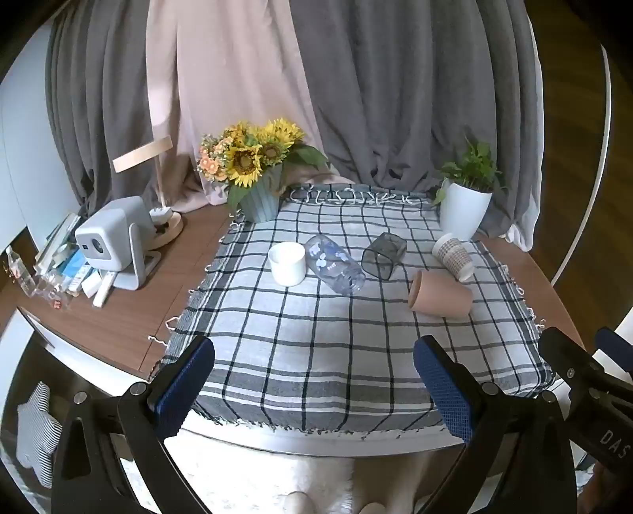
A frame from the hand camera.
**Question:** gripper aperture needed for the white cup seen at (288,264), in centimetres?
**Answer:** It's about 6.5 cm across.

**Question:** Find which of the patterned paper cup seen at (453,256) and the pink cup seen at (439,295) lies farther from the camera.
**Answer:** The patterned paper cup lies farther out.

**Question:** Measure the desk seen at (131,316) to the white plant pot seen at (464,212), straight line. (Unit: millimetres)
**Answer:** I get 820 mm.

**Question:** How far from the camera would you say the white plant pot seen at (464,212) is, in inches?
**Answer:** Maybe 20.5 in.

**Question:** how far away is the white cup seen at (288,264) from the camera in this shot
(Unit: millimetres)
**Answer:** Its depth is about 423 mm.

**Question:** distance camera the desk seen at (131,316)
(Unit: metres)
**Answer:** It's 0.407 m away.

